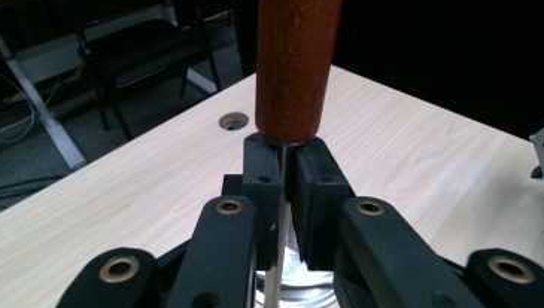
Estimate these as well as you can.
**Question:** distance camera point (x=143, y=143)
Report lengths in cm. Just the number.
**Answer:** 50

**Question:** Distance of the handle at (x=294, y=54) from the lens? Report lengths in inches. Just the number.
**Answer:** 3

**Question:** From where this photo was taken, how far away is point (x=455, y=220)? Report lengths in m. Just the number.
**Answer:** 0.38

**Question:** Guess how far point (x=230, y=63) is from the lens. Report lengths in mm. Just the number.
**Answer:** 2028

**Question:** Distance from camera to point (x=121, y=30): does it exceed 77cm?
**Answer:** Yes

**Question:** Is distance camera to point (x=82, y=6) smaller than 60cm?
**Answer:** No

